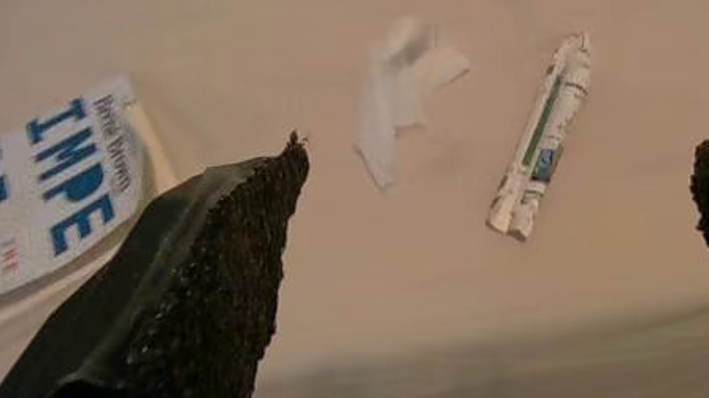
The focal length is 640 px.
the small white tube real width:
0.025 m
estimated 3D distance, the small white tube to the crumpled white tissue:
0.099 m
